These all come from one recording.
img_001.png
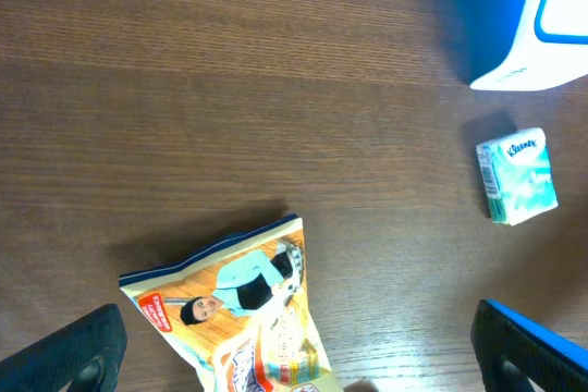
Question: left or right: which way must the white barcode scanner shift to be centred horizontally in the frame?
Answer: left

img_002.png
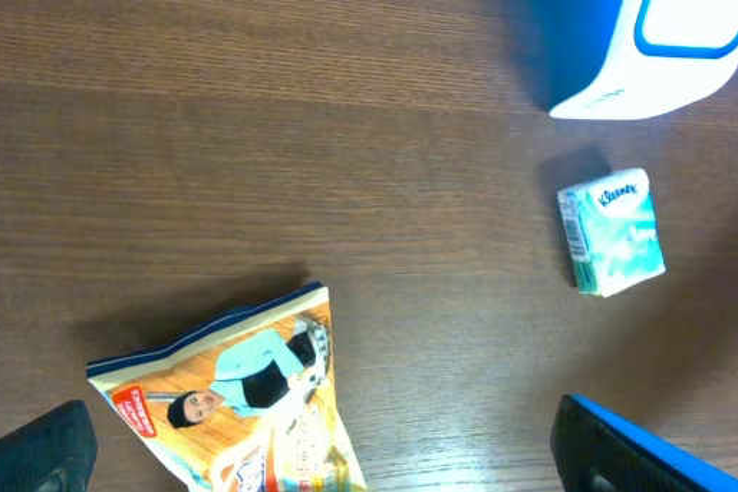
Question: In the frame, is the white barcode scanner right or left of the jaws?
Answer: right

